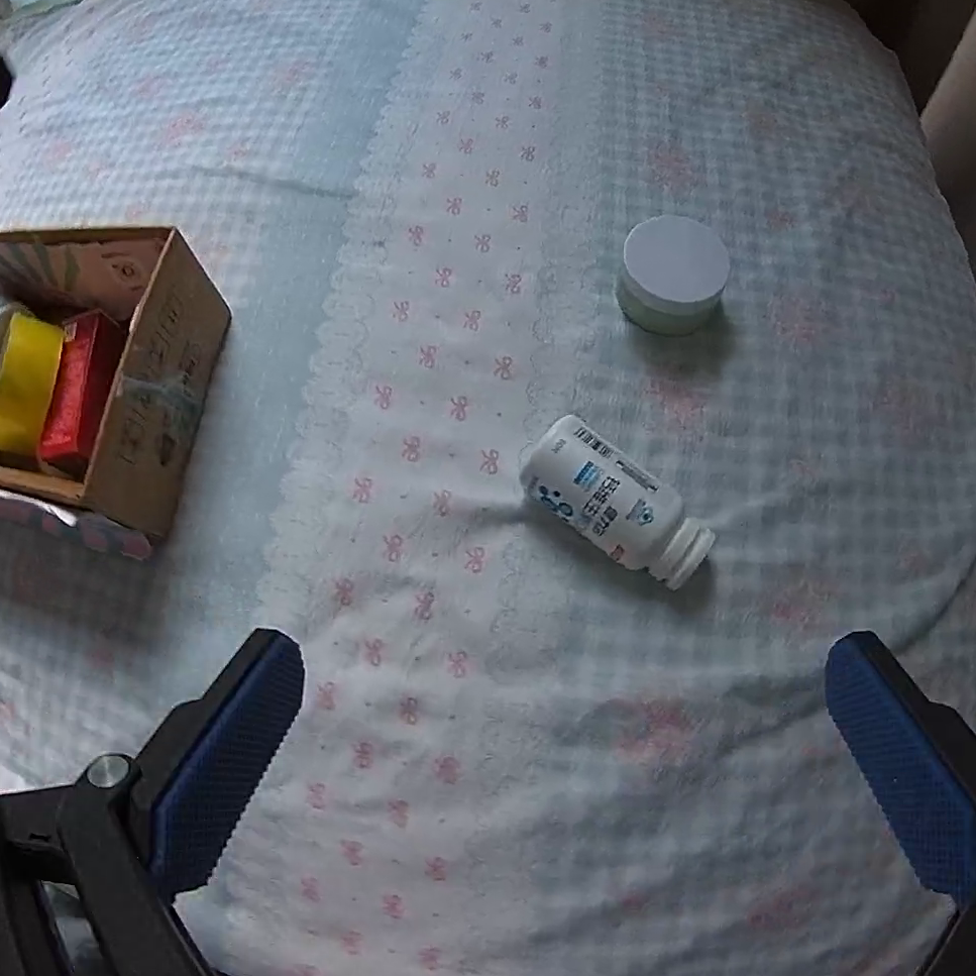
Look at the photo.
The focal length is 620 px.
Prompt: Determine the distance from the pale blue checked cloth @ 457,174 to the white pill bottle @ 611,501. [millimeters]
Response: 276 mm or so.

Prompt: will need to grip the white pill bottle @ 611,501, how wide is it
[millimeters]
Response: The white pill bottle @ 611,501: about 48 mm.

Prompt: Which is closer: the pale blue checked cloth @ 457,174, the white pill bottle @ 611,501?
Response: Looks like the white pill bottle.

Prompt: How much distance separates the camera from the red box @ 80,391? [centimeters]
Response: Approximately 30.9 cm.

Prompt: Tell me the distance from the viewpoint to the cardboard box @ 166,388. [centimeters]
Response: Maybe 30.7 cm.

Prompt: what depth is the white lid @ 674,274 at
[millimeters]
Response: Somewhere near 362 mm.

